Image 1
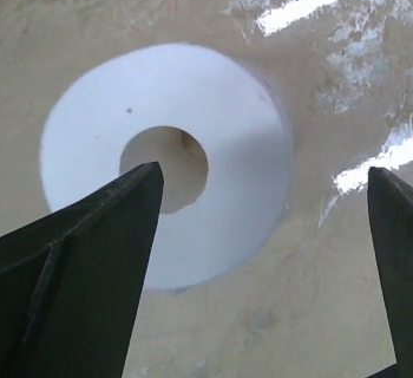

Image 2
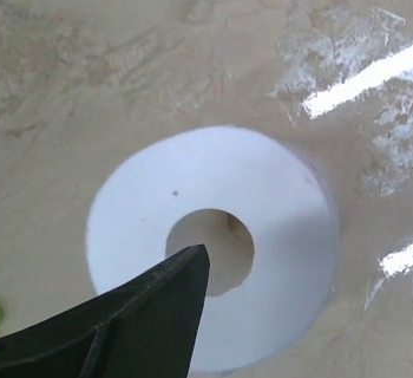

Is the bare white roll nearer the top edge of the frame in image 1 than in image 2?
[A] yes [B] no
[A]
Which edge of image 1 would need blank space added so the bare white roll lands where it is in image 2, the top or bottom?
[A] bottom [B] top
[B]
